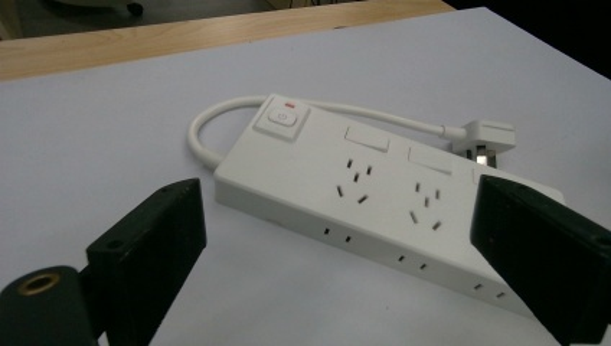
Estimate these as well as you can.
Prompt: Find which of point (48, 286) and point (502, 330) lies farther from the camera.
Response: point (502, 330)

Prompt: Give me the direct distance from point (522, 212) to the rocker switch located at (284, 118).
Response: 15.1 cm

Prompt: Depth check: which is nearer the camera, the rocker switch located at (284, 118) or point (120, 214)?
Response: point (120, 214)

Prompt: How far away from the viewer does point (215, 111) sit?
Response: 23.2 cm

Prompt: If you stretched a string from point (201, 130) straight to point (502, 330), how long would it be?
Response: 22.1 cm

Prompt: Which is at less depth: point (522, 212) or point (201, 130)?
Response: point (522, 212)

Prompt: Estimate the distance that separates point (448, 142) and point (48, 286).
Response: 26.8 cm

